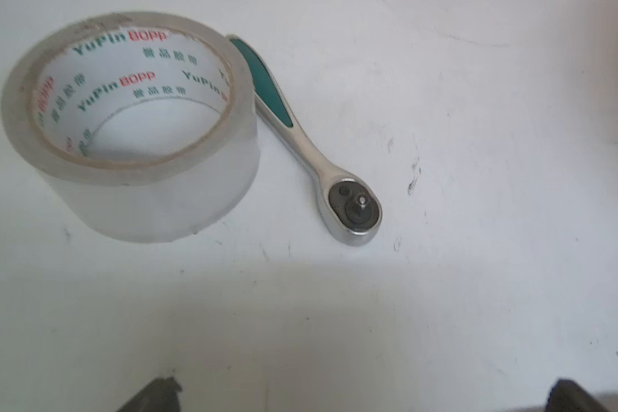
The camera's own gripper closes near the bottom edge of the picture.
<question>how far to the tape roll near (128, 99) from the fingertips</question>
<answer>~7.6 inches</answer>
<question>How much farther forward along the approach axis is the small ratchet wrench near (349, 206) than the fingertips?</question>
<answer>~3.7 inches</answer>
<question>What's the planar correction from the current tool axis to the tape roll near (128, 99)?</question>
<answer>left: 5.1 inches / up: 1.4 inches</answer>
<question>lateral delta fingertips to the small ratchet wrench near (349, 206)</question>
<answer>left: 0.3 inches</answer>
